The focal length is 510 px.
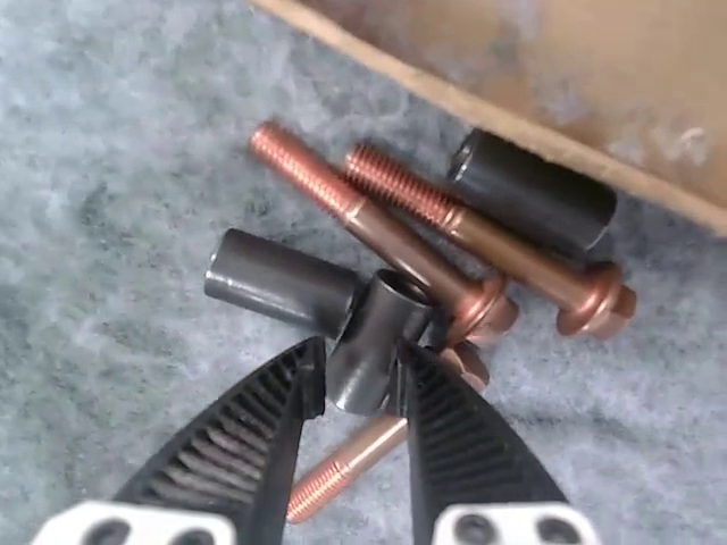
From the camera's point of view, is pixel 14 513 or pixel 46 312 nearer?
pixel 46 312

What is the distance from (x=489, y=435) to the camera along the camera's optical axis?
0.313 ft

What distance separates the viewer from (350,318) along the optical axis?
13.2cm

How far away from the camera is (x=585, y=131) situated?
120mm

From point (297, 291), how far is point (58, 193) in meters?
0.068

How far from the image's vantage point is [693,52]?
0.371 feet

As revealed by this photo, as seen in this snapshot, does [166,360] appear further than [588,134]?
Yes

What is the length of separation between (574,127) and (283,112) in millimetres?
69

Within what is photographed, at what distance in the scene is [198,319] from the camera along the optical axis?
0.139m

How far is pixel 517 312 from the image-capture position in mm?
127

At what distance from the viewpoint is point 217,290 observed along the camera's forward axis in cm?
13.0

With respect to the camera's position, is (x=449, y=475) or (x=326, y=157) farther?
(x=326, y=157)

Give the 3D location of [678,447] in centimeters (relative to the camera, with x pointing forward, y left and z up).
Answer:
(14.1, -8.3, -4.8)

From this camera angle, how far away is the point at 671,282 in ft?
0.409

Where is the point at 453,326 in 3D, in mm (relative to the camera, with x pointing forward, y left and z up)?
(128, -20, -13)

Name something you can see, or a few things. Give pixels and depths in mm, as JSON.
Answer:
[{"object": "short dark metal sleeve", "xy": [375, 341], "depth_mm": 128}]

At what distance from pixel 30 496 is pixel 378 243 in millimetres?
138

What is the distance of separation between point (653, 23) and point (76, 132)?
5.43 inches
